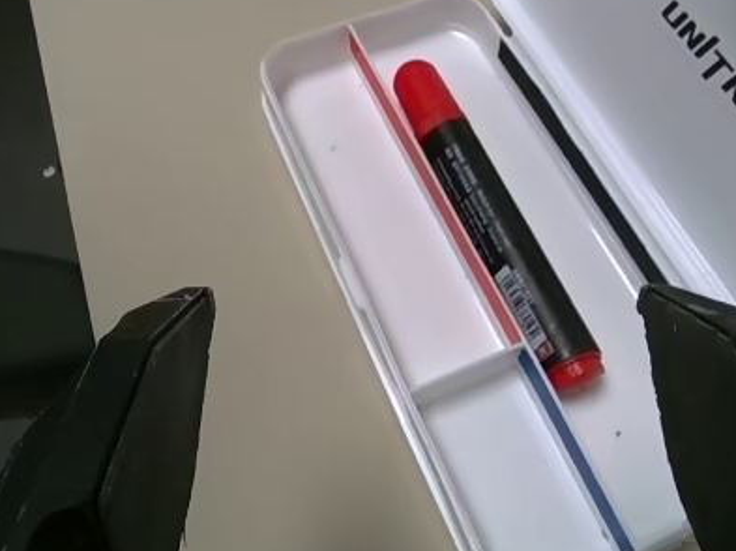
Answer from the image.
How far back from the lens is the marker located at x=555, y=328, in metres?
0.202m
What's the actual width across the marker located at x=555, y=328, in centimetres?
1.7cm
